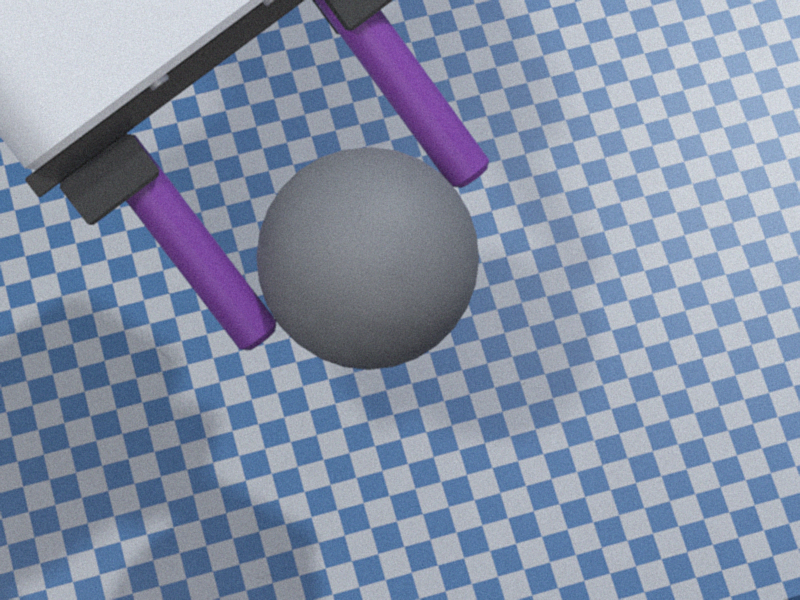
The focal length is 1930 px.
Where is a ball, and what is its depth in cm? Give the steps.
Pixel: (367, 258)
Edge pixels: (290, 179), (445, 335)
Apparent size = √((445 − 290)² + (335 − 179)²) = 220 px
Real size ≈ 5.5 cm
Distance from the camera = focal length × real size ÷ apparent size = 1930 × 5.5 ÷ 220 = 48.2 cm
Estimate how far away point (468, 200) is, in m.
0.63
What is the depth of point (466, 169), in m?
0.49
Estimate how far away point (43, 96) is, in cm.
44.8
